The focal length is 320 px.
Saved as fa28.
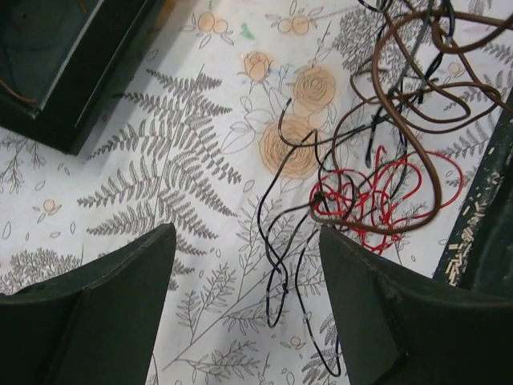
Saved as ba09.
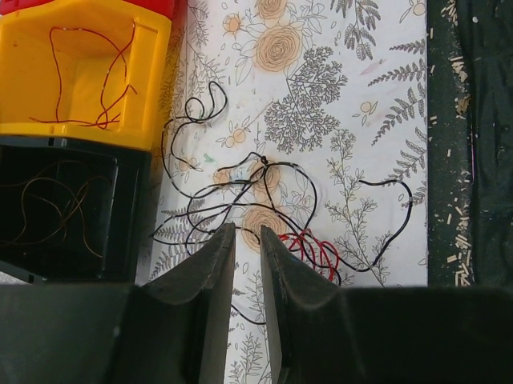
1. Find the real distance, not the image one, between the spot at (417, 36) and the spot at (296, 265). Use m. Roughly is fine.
0.20 m.
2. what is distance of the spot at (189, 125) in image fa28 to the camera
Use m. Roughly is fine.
0.20 m.
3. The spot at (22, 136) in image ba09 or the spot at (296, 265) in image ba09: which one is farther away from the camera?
The spot at (22, 136) in image ba09.
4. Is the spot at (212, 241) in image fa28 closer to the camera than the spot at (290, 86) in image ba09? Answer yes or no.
Yes.
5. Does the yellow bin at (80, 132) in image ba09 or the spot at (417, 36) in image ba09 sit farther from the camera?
The yellow bin at (80, 132) in image ba09.
